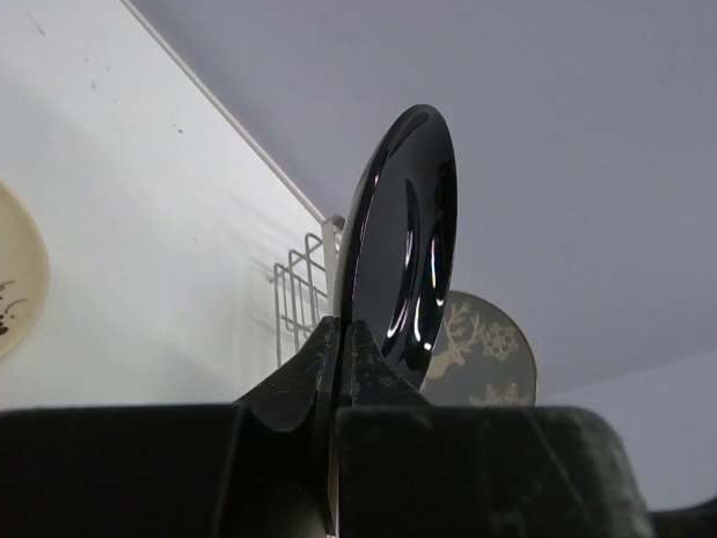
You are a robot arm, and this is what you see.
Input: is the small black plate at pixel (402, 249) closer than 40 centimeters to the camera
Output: yep
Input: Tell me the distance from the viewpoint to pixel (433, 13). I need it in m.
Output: 0.497 meters
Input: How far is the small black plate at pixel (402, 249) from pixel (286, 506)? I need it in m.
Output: 0.153 meters
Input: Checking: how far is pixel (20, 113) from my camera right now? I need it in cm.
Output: 32.5 centimeters
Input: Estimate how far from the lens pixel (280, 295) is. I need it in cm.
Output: 50.6 centimeters
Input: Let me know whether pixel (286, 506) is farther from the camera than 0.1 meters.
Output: nope
